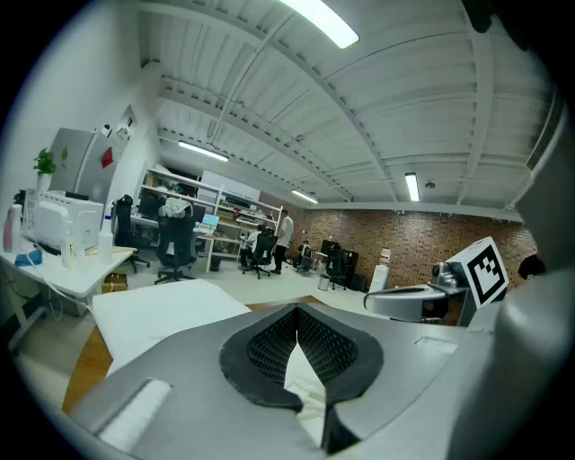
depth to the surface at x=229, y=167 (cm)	356.3
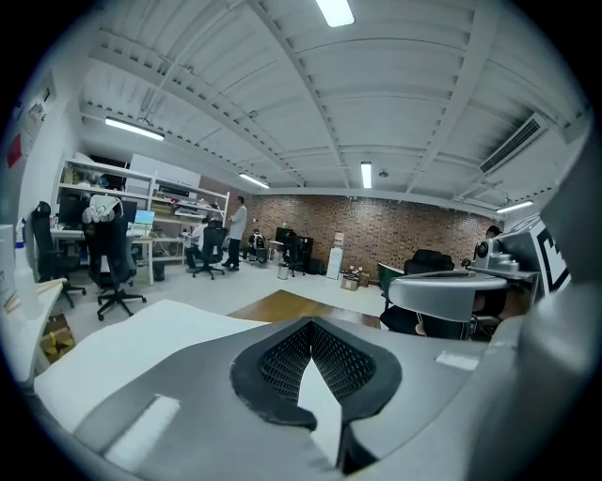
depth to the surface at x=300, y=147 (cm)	251.9
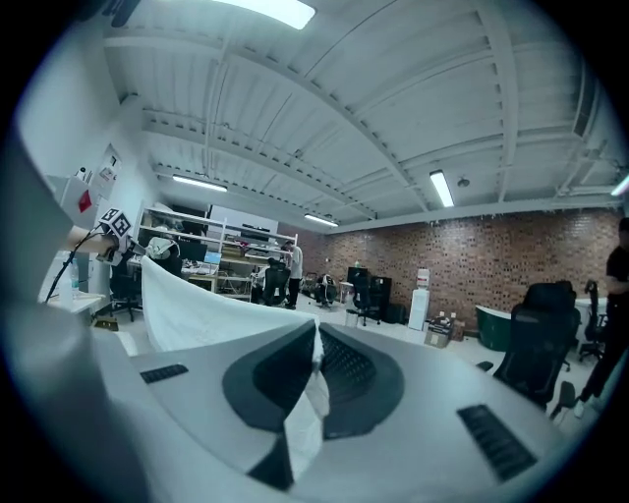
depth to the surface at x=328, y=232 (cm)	542.1
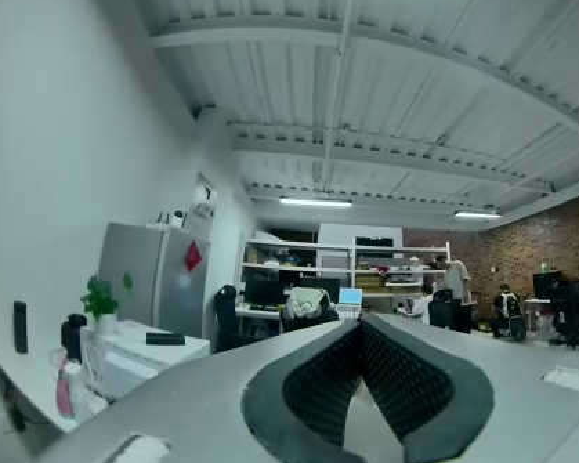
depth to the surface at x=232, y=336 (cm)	217.9
